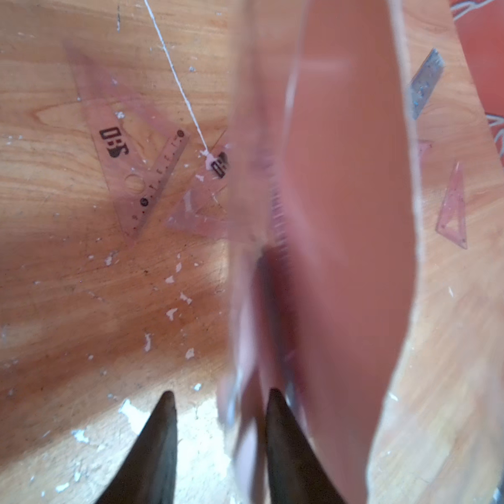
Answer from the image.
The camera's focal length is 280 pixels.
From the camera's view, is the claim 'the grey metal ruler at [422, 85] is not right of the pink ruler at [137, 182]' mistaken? Yes
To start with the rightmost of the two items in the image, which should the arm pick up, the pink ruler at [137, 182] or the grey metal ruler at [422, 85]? The grey metal ruler
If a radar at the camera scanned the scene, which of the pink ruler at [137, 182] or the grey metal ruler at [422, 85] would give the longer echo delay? The grey metal ruler
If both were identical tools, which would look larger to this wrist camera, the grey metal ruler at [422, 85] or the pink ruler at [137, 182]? The pink ruler
